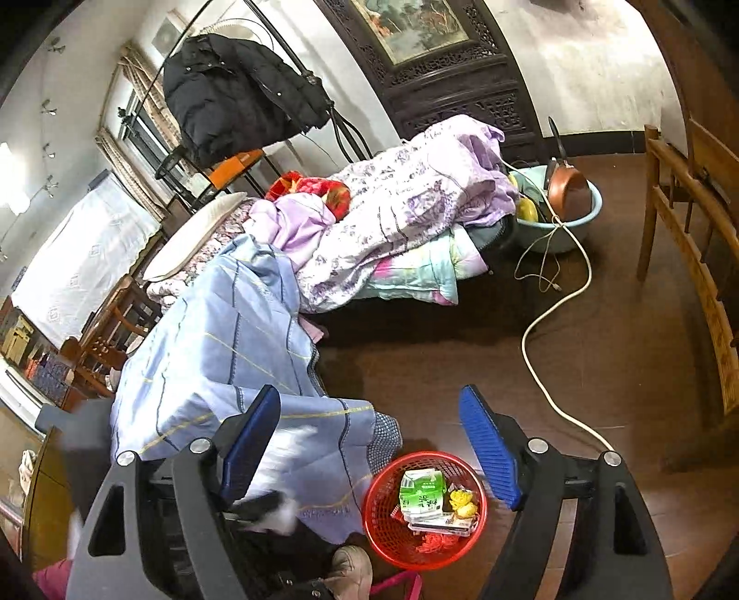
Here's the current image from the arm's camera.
Q: what depth is the green carton near (422, 494) at
Report lengths in m.
A: 0.441 m
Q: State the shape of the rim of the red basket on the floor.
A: The rim of the red basket is round.
Q: The spot at (570, 419) and the spot at (520, 498): which one is nearer to the camera?
A: the spot at (520, 498)
Q: distance from the spot at (150, 207) to the green carton near (422, 494) (m)?
A: 3.456 m
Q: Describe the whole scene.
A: A cluttered room with a dark floor is seen through a wide-angle lens, with two dark gripper fingers in the foreground. Patterned blankets and bedding are piled in the middle, with a dark jacket hanging above them. A basket holding small items, a basin, a pale cable and wooden furniture are around the room.
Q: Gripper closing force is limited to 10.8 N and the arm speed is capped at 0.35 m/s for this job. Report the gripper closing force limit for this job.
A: 10.8 N
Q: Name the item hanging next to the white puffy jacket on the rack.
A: The puffy jacket hanging there is black, not white, and no other item is clearly visible hanging right beside it.
